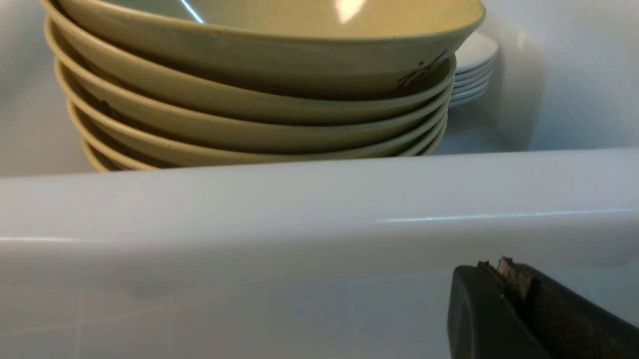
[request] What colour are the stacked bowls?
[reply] Yellowish tan
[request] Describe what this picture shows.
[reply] A stack of yellowish-tan bowls sits behind a glossy white edge, with a small stack of white dishes behind them and a dark gripper tip at the lower right.
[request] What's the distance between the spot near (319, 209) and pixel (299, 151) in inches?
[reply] 3.1
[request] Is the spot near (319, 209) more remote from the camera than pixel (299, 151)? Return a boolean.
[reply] false
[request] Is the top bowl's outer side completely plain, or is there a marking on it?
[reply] There is a small patch of dark marks on the right of its outer side, below the rim.
